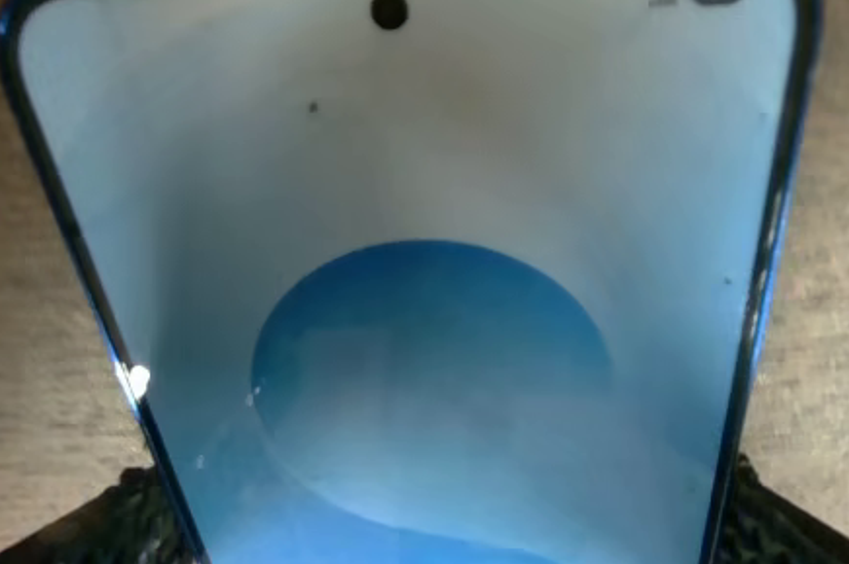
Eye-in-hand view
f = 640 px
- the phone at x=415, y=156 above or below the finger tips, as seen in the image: above
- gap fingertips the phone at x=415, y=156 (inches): 2.3
